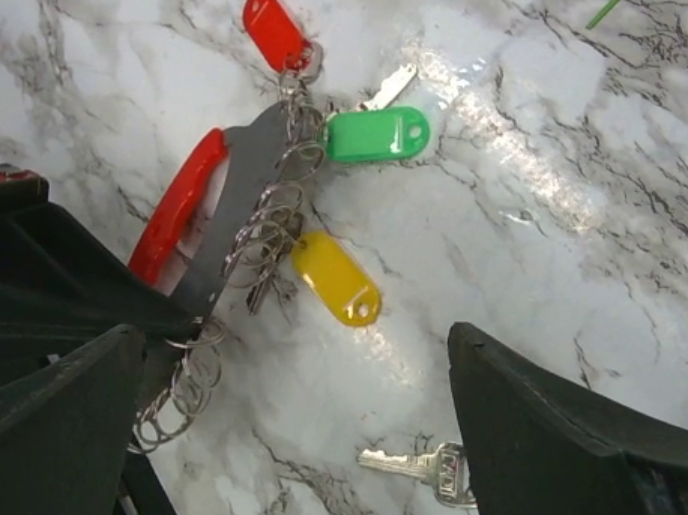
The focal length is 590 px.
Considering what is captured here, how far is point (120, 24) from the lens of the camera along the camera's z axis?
0.330m

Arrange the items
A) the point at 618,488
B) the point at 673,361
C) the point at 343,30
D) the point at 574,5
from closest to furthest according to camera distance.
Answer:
the point at 618,488 → the point at 673,361 → the point at 574,5 → the point at 343,30

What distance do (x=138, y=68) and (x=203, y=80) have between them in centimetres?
4.7

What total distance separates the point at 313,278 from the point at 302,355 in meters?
0.036

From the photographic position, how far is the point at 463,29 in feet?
0.826

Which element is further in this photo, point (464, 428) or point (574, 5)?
point (574, 5)

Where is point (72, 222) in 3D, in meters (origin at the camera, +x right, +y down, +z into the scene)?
(-0.110, -0.014, 0.234)

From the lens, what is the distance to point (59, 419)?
9.8 cm

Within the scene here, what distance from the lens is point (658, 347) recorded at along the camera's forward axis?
0.212 meters

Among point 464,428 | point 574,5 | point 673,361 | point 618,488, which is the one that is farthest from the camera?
point 574,5

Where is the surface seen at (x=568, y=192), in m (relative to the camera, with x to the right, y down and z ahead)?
(0.086, -0.025, 0.229)

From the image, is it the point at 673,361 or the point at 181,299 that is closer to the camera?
the point at 673,361

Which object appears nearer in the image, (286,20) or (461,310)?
(461,310)

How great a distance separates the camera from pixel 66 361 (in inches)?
4.49

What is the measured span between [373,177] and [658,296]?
0.120 metres

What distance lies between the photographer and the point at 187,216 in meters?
0.289

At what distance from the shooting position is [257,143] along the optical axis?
25.6cm

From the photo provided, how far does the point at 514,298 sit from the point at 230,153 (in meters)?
0.142

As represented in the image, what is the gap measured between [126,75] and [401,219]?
0.602 feet

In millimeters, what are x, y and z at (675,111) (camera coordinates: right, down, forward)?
(120, -53, 218)

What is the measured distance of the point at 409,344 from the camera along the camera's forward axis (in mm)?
247

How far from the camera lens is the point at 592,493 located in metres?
0.072

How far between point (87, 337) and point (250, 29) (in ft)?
0.559
